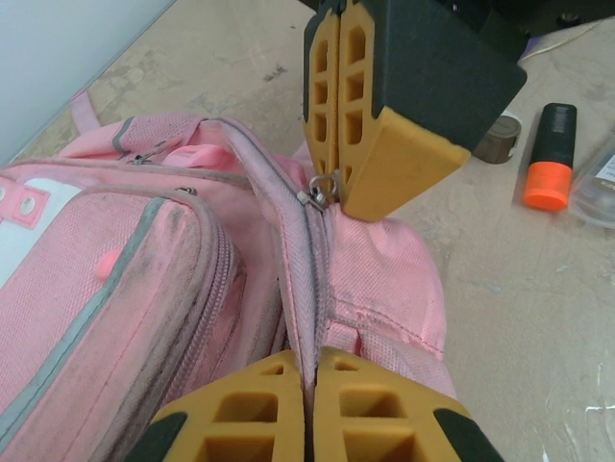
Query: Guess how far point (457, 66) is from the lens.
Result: 0.105 m.
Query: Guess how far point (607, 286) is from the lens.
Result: 0.224 m.
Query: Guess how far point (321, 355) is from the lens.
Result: 0.085 m.
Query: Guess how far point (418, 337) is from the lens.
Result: 0.111 m.
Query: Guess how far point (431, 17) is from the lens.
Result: 0.099 m.
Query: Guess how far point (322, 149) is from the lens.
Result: 0.135 m.
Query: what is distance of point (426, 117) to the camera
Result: 0.105 m.
